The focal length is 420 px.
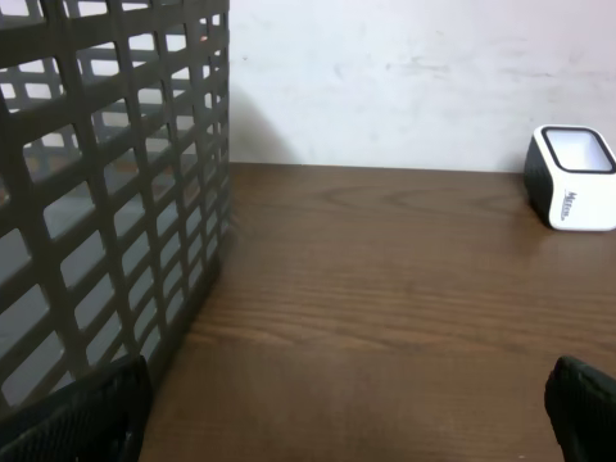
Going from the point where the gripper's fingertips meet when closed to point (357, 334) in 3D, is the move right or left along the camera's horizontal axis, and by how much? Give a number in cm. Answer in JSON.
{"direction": "right", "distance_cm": 3.2}

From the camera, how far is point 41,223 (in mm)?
153

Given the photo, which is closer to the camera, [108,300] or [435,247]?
[108,300]

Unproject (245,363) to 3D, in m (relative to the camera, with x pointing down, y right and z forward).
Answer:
(0.097, -0.045, 0.310)

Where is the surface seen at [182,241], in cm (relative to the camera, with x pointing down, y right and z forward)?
(0.7, -8.2, 28.7)

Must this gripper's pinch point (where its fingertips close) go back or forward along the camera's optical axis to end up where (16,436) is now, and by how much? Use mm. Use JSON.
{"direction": "back", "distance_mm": 30}

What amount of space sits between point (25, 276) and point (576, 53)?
0.603m

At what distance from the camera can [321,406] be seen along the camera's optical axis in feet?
0.908

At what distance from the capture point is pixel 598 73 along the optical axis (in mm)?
501

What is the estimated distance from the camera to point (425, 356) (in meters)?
0.309

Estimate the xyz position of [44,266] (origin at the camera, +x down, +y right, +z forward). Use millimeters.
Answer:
(13, -93, 157)

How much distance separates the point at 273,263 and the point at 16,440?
1.137 ft

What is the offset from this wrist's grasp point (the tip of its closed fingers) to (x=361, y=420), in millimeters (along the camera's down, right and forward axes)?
(89, 27, 172)

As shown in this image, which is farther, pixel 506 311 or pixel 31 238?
pixel 506 311

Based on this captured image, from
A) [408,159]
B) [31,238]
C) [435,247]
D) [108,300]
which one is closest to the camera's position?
[31,238]

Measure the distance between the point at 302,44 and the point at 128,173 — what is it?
0.385 m

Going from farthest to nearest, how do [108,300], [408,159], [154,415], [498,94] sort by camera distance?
[408,159]
[498,94]
[154,415]
[108,300]

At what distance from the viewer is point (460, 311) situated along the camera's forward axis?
348 mm

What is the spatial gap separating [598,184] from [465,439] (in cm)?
32.5

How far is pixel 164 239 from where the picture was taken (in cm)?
26.0

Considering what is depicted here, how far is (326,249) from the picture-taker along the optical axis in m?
0.431

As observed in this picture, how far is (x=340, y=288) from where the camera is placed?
14.90 inches

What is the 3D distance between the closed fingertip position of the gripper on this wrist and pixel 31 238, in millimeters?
119

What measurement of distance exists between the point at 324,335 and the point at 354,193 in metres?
0.250

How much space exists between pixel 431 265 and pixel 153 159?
28.0cm

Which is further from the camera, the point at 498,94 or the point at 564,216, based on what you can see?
the point at 498,94

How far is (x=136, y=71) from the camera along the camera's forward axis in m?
0.199
